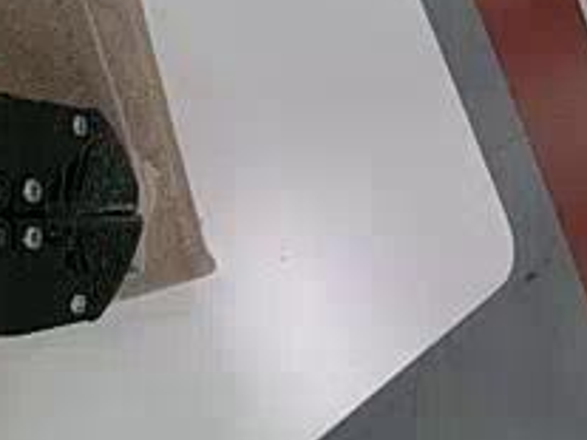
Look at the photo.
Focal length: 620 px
Question: Give me the depth of the surface at (x=370, y=356).
Answer: ~0.37 metres.

Question: Depth to the surface at (x=520, y=188), please.
Answer: ~1.97 metres.

Question: Camera-to-surface at (x=560, y=129) range?
Answer: ~2.22 metres.

Question: Can you estimate how far the surface at (x=528, y=18) is from the surface at (x=585, y=149)?
Answer: ~0.55 metres.

Question: What's the z-distance of the surface at (x=585, y=149) from the camera?
Answer: ~2.32 metres.

